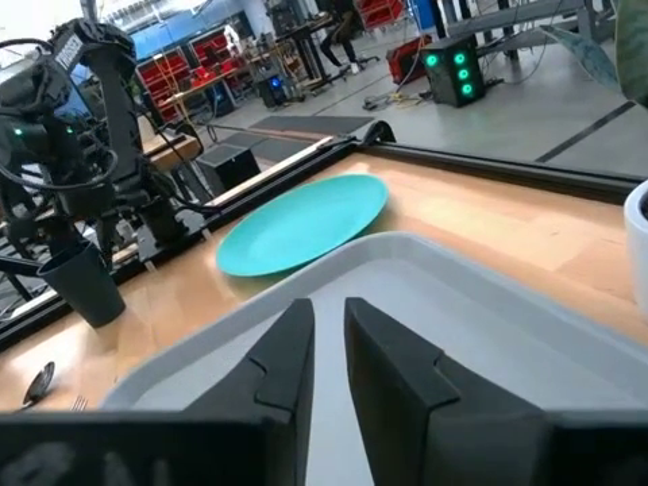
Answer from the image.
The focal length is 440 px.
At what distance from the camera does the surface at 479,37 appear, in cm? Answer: About 358.2 centimeters.
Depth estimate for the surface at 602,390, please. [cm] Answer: About 25.5 centimeters.
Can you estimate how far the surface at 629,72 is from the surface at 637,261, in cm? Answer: About 12.8 centimeters.
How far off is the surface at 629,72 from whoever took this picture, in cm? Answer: About 18.5 centimeters.
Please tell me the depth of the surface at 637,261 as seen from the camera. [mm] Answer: About 268 millimeters.
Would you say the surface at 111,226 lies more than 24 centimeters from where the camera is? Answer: Yes.
